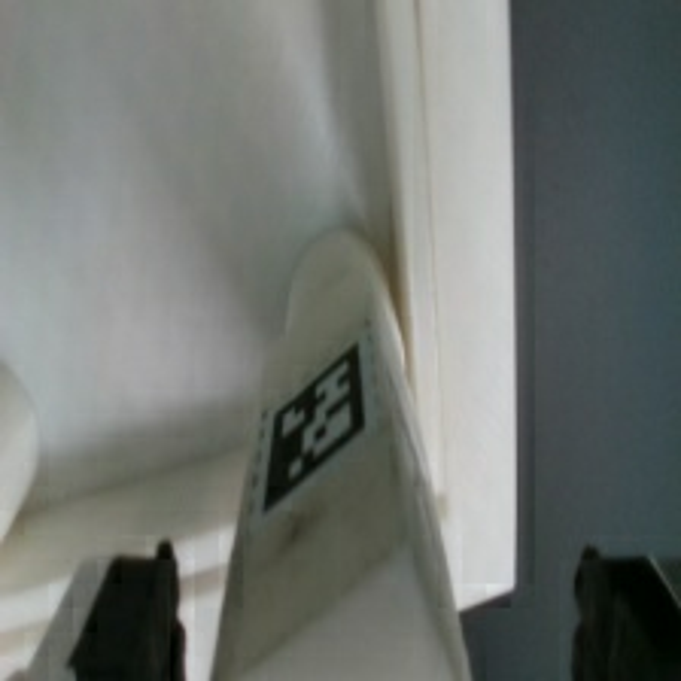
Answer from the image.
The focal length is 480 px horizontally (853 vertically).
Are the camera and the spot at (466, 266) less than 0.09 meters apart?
no
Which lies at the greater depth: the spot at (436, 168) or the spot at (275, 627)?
spot at (436, 168)
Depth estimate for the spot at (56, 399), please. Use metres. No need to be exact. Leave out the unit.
0.15
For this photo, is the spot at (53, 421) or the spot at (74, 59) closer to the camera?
spot at (74, 59)
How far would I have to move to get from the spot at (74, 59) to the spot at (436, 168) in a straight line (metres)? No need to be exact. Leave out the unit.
0.10
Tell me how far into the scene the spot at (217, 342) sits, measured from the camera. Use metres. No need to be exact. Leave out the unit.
0.15
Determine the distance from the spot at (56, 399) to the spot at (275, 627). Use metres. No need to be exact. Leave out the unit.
0.12
